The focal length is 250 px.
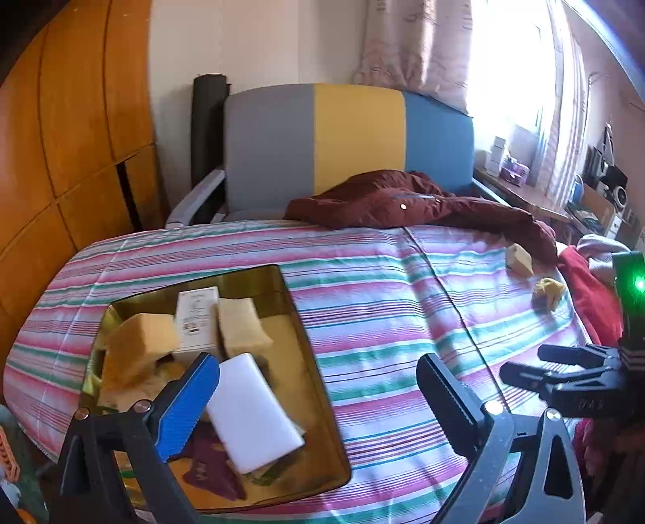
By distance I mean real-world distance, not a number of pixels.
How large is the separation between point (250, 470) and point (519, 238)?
72.0 centimetres

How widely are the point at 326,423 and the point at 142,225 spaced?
47.72 inches

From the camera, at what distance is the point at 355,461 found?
0.612 ft

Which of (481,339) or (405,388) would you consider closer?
(405,388)

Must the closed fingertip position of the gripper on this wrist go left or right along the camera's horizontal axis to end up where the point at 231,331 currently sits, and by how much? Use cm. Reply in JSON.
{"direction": "left", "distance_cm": 8.6}

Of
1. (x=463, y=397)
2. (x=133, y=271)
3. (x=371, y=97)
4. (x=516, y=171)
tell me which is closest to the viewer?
(x=463, y=397)

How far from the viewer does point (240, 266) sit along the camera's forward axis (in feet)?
1.337

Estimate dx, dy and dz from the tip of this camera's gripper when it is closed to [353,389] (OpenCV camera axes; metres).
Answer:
(0.039, 0.081, 0.117)

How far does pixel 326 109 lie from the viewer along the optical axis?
0.811 meters

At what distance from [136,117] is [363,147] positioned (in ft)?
3.648

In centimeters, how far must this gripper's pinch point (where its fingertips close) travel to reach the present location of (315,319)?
19.4

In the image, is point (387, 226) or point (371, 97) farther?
point (371, 97)

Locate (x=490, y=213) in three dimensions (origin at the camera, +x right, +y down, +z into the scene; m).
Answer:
(0.426, -0.170, 0.485)

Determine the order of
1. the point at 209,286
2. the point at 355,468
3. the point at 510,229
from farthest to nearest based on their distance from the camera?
the point at 510,229 > the point at 209,286 > the point at 355,468

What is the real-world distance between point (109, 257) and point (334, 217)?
21.20 inches

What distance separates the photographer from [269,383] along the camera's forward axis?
0.830 ft

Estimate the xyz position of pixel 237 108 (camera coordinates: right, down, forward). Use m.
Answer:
(-0.328, -0.719, 0.804)

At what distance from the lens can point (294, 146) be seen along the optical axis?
0.877 metres

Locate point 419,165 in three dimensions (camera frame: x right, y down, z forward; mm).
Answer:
(435, -493, 908)

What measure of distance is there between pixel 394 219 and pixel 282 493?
0.488m

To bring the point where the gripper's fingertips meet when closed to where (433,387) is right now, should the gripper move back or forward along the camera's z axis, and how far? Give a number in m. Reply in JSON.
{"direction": "back", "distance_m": 0.041}

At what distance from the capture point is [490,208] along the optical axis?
1.576 feet

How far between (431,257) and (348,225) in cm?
17.1

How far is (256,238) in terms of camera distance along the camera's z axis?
1.543 ft

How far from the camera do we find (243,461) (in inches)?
5.70

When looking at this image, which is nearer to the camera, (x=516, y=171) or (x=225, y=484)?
(x=225, y=484)

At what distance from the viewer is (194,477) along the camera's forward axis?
0.148 metres
